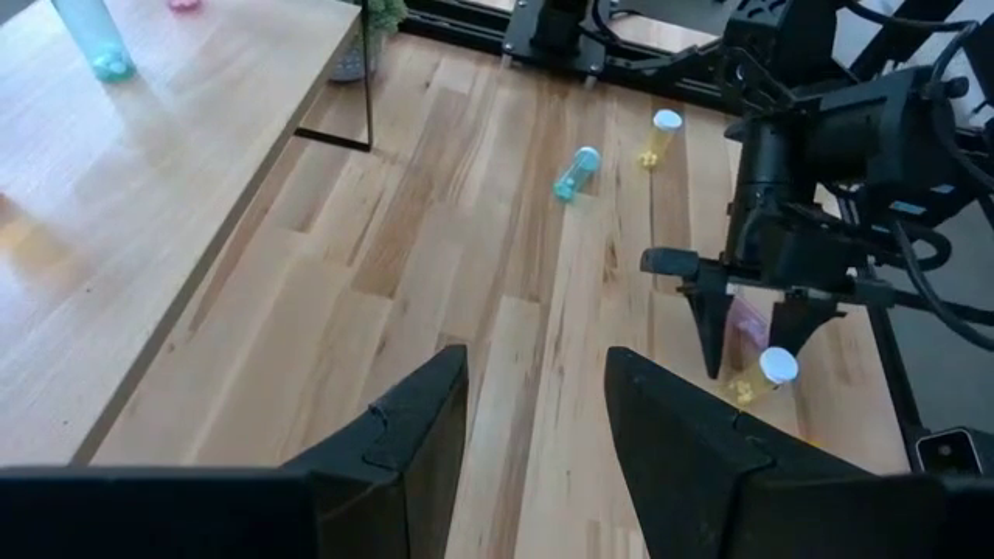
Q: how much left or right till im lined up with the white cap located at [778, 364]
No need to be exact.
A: Right 8 inches
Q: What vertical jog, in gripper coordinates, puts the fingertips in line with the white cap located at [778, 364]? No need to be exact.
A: Down 5 inches
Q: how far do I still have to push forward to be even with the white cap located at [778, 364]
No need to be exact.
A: 9 inches
